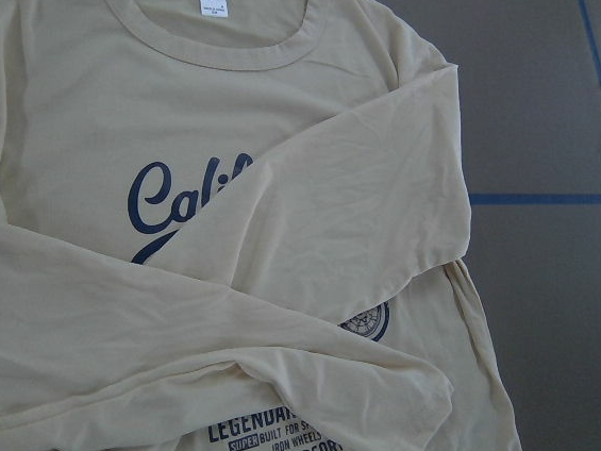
Query: Check if the spot at (374, 218) is closer to camera than the spot at (540, 165).
Result: Yes
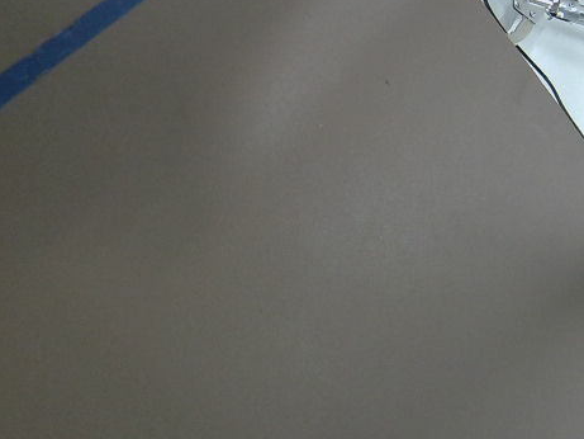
Query: Check if the spot at (274, 216) is closer to camera than the spot at (579, 5).
Result: Yes
